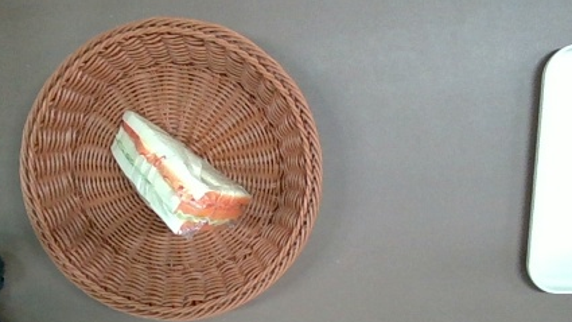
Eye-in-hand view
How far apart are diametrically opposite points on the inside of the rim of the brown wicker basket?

0.272 m

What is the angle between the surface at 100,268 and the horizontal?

56°

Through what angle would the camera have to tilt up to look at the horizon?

85°

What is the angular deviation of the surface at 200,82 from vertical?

86°

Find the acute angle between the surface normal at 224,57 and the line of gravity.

62°

